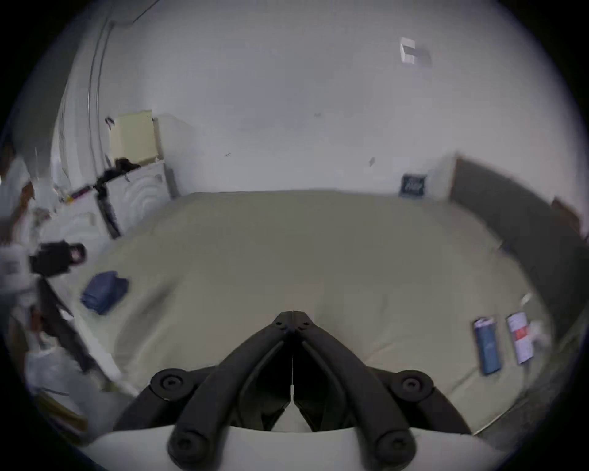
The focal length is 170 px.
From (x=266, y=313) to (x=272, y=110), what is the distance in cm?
112.5

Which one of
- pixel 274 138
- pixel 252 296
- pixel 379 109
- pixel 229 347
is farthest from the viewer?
pixel 274 138

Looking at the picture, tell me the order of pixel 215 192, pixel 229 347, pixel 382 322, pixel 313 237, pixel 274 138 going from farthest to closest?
pixel 215 192 → pixel 274 138 → pixel 313 237 → pixel 382 322 → pixel 229 347

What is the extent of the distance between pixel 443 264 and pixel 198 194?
1.473 meters

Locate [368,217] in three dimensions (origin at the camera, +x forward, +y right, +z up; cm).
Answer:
(71.0, 32.0, 7.9)

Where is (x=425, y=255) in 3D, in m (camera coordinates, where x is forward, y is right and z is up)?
(0.461, 0.423, -0.064)

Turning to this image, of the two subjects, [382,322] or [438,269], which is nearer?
[382,322]

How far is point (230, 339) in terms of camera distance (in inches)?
11.18

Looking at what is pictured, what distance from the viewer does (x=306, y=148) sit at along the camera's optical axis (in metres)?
1.015

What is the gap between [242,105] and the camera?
0.925 m

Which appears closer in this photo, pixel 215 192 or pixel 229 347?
pixel 229 347

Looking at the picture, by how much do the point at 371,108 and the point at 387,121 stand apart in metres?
0.127

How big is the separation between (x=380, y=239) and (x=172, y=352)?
2.177 feet

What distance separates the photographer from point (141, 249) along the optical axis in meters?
0.549

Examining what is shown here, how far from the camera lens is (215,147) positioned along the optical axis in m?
1.121

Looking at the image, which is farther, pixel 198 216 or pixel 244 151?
pixel 244 151

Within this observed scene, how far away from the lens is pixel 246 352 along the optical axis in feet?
0.214

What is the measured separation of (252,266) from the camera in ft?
1.528

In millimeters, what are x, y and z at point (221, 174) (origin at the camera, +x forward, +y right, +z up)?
(1230, -574, 475)

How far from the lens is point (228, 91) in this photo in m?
0.874

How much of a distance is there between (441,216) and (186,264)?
3.705 ft

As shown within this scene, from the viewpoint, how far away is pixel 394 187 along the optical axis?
3.314 feet

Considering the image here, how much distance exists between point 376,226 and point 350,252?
0.714ft
